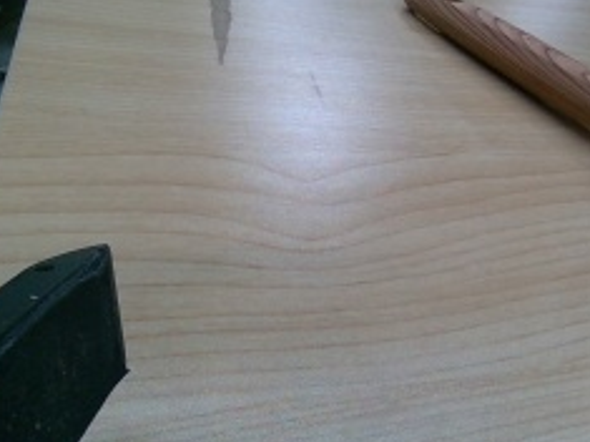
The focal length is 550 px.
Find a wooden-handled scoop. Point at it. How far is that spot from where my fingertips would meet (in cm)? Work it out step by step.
Where the fingertips would meet: pixel (380, 292), depth ≈ 11.4 cm
Wooden-handled scoop: pixel (578, 94), depth ≈ 21.4 cm
Forward = object depth − fingertip depth = 21.4 − 11.4 = 10.0 cm
Right of the fingertips ≈ 8.7 cm
Down from the fingertips ≈ -7.2 cm
Total distance = √(forward² + right² + down²) = √(10.0² + 8.7² + (-7.2)²) = 15.1 cm
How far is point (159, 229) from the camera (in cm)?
14.8
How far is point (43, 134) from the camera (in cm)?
16.3
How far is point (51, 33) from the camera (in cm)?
19.7
